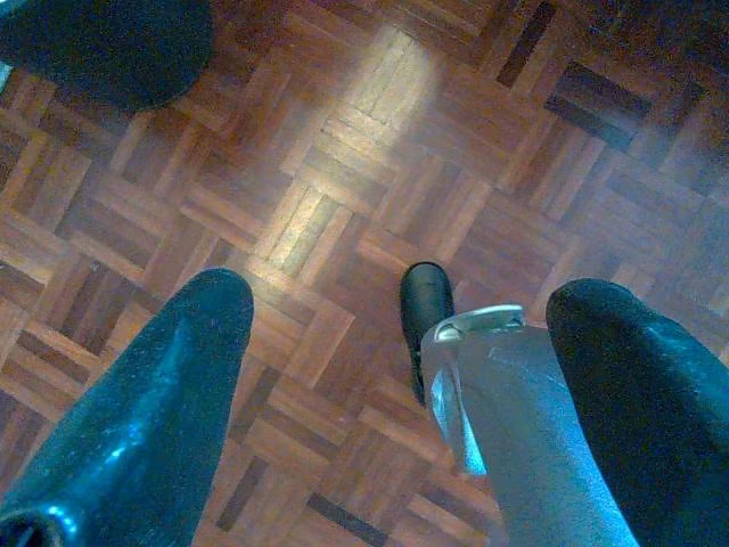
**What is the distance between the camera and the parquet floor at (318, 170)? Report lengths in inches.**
25.6 in

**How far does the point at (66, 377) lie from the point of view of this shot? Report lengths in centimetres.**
69.1 cm

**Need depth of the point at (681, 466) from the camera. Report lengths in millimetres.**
61 mm

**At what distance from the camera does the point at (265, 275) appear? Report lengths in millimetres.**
662 mm

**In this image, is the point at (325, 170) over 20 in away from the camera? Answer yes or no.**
yes

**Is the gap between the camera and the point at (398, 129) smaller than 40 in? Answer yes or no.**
yes

